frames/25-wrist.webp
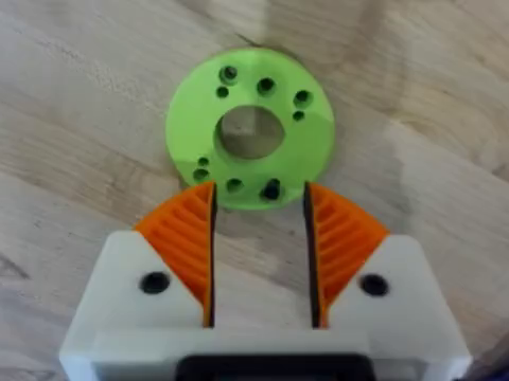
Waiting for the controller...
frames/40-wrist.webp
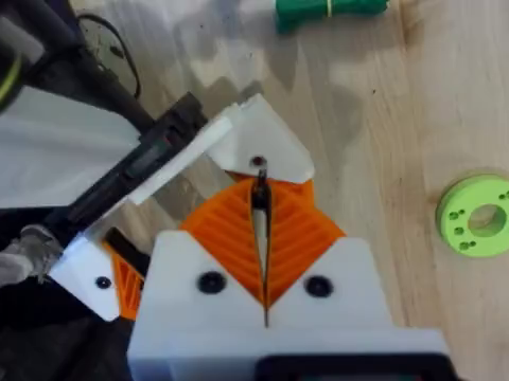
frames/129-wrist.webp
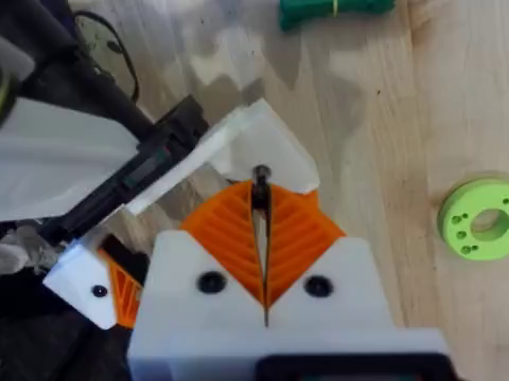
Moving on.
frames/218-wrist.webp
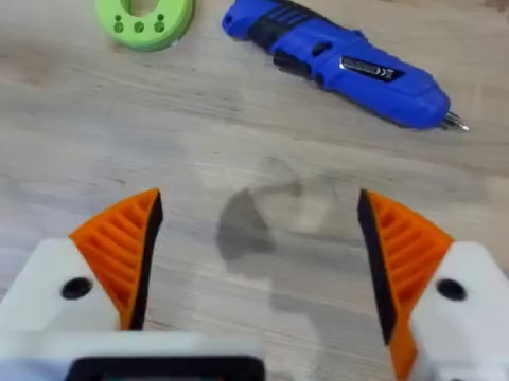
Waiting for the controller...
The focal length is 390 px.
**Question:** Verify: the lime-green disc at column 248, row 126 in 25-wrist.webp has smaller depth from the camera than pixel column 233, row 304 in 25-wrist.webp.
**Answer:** Yes.

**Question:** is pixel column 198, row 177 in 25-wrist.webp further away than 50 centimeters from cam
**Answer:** No.

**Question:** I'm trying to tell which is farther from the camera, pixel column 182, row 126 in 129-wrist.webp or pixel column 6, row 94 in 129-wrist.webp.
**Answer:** Pixel column 182, row 126 in 129-wrist.webp.

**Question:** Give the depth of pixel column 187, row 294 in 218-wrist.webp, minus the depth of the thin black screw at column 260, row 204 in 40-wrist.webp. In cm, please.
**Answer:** 21 centimeters.

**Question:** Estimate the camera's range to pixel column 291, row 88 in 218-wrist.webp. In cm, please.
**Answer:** 36 centimeters.

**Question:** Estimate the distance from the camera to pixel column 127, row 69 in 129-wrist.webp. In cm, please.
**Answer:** 36 centimeters.

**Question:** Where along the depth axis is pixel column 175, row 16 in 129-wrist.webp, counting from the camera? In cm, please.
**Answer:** 34 centimeters.

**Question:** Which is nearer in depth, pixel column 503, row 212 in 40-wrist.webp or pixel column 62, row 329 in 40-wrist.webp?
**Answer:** Pixel column 503, row 212 in 40-wrist.webp.

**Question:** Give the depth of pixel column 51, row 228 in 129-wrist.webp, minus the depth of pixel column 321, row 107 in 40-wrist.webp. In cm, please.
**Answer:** -17 centimeters.

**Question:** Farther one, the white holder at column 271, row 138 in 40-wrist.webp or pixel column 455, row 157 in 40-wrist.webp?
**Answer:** Pixel column 455, row 157 in 40-wrist.webp.

